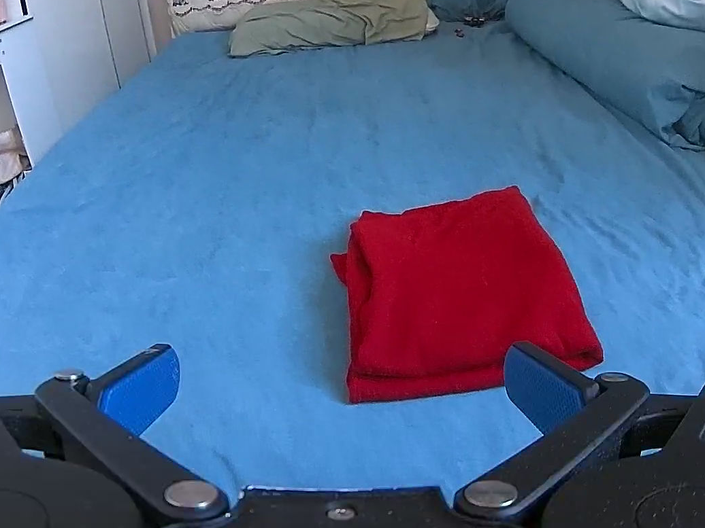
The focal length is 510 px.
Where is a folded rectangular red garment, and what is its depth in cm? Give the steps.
Pixel: (459, 292)
Opposite edges: (348, 313), (572, 276)
Apparent size = sqrt((572 - 348)^2 + (313 - 276)^2) = 227 px
Real size ≈ 21.5 cm
Depth = focal length * real size / apparent size = 510 * 21.5 / 227 = 48.3 cm
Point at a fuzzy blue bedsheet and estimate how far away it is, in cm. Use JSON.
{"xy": [246, 196], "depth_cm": 70.0}
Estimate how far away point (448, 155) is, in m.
0.759
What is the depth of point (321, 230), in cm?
61.2
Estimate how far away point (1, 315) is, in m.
0.504
